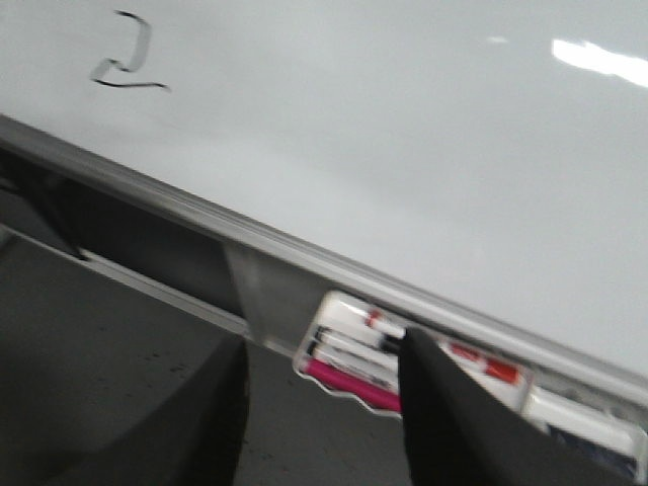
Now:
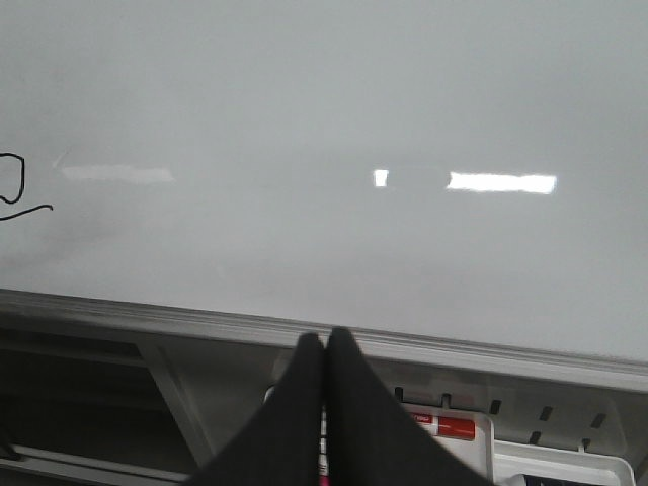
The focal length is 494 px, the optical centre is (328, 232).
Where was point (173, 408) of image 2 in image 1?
[239, 277]
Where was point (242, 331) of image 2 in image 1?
[334, 269]
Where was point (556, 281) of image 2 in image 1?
out of view
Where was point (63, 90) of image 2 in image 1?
out of view
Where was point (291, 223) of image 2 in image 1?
[418, 180]
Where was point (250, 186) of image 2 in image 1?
[383, 127]
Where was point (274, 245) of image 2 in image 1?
[392, 197]
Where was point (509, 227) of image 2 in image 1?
out of view
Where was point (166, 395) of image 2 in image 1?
[235, 267]
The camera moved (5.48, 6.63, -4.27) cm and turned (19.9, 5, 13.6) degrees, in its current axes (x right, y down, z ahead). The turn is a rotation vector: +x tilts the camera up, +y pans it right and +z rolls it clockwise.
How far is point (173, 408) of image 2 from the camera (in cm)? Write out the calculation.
Match in image 1: (239, 277)
Lens distortion: small
Corrected for the turn = (239, 277) rotated by (-19.9, -5, -13.6) degrees = (218, 494)
Parallax in y = 494 - 408 = 86 px
Pixels from centre = 494 - 232 = 262 px
Depth = (focal length · move down - pixels from centre · move ahead) / parallax = (494 · 6.63 - 262 · (-4.27)) / 86 = (3275.22 - (-1118.74)) / 86 = 4393.96 / 86 = 51.1 cm
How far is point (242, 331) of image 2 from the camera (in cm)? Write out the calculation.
Match in image 1: (334, 269)
Lens distortion: small
Corrected for the turn = (334, 269) rotated by (-19.9, -5, -13.6) degrees = (320, 455)
Parallax in y = 455 - 331 = 124 px
Pixels from centre = 455 - 232 = 223 px
Depth = (focal length · move down - pixels from centre · move ahead) / parallax = (494 · 6.63 - 223 · (-4.27)) / 124 = (3275.22 - (-952.21)) / 124 = 4227.43 / 124 = 34.1 cm
